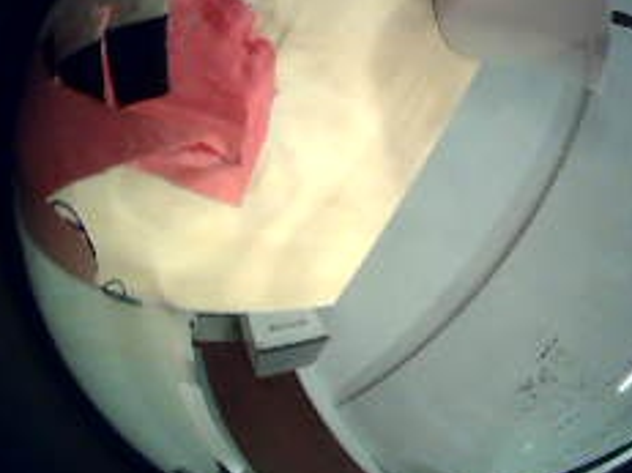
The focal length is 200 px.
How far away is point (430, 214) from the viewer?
0.705 meters

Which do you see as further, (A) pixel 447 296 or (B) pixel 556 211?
(A) pixel 447 296

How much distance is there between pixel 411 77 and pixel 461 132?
591mm

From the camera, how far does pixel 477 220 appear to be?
559 mm

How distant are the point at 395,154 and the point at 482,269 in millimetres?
583

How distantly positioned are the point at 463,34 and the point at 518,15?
3.19 inches

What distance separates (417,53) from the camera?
0.527 ft

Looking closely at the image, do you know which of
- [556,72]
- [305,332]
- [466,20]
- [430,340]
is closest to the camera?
[466,20]

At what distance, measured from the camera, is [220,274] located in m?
0.310

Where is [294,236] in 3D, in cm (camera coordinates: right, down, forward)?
(-3.1, 0.1, 30.6)

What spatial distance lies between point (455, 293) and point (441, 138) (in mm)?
613

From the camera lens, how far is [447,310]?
675mm

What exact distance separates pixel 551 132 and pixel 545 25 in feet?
1.979

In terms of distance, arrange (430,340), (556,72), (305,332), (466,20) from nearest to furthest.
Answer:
(466,20) < (556,72) < (430,340) < (305,332)

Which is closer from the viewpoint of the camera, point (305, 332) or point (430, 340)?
point (430, 340)

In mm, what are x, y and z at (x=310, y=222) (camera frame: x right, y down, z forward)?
(-8, -19, 298)

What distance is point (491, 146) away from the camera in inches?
18.81

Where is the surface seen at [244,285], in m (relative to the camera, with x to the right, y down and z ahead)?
(-0.114, 0.081, 0.343)

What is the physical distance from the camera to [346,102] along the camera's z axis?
7.55 inches

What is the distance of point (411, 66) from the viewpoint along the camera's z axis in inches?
6.82

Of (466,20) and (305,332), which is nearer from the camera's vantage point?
(466,20)

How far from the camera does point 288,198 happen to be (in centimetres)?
25.9

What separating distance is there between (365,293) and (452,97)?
3.069ft
